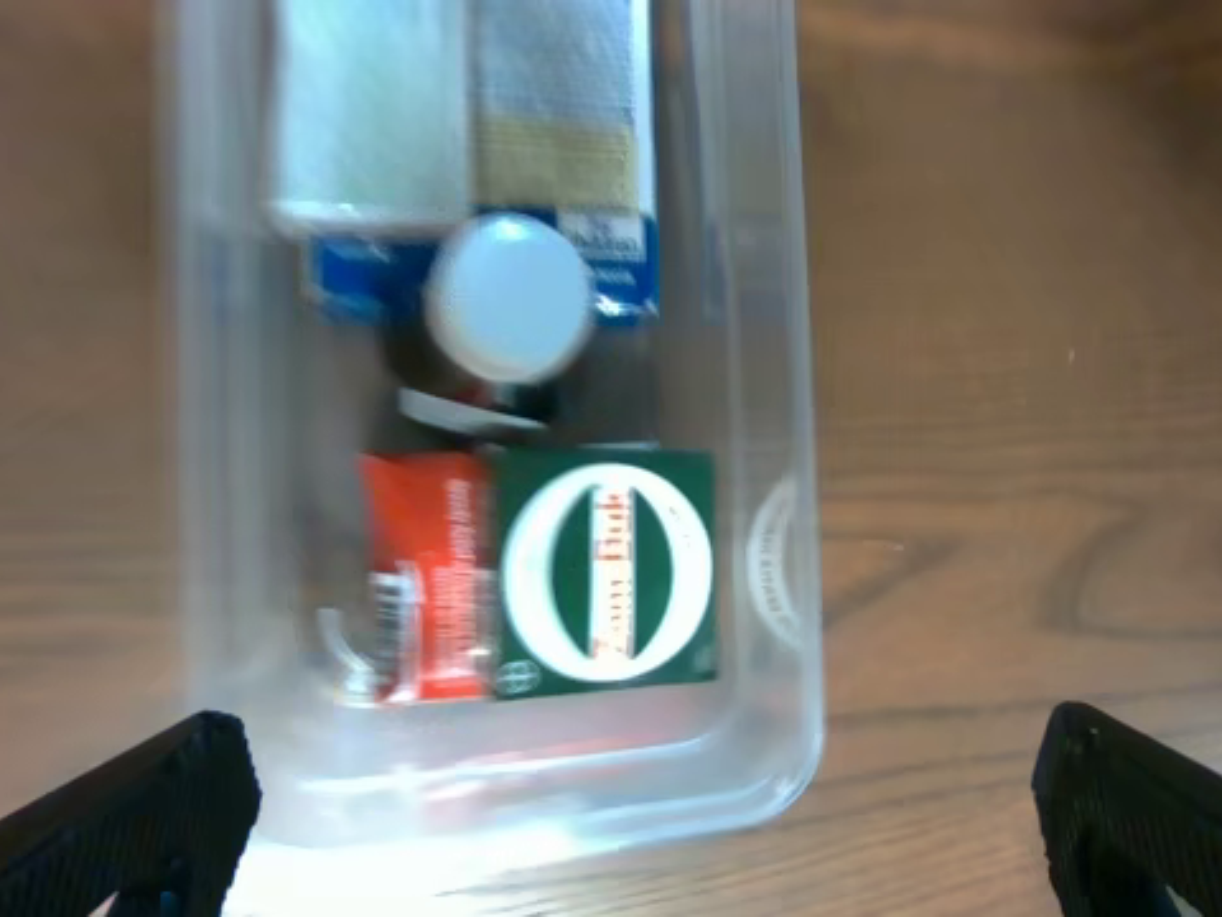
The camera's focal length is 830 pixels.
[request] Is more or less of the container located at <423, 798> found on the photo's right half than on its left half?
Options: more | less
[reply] less
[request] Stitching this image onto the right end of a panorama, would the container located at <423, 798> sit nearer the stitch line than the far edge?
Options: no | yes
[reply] yes
